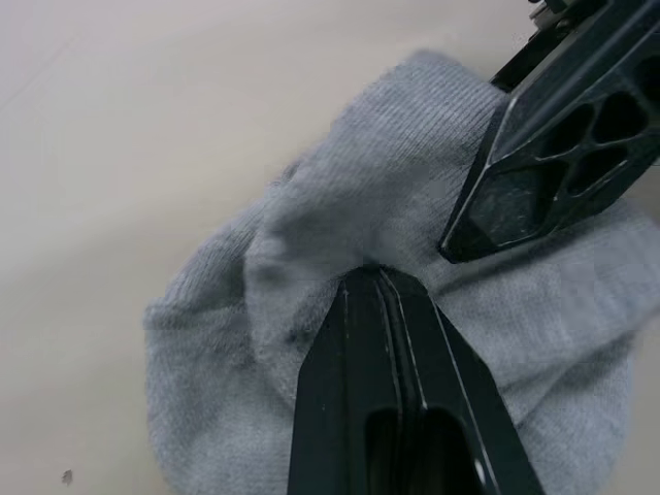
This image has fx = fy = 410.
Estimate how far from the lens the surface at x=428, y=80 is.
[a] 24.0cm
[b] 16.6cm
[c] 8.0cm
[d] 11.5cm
c

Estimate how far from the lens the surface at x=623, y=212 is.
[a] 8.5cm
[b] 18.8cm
a

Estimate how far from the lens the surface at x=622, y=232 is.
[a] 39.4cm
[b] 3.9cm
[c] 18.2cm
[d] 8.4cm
d

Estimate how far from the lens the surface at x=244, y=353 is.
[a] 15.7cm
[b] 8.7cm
b

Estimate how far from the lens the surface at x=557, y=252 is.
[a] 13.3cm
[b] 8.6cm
b

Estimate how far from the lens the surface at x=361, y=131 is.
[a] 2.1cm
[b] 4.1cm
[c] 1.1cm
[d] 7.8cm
d

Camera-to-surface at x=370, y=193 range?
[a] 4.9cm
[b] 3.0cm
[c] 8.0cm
c

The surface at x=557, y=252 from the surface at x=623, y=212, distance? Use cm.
1.7cm

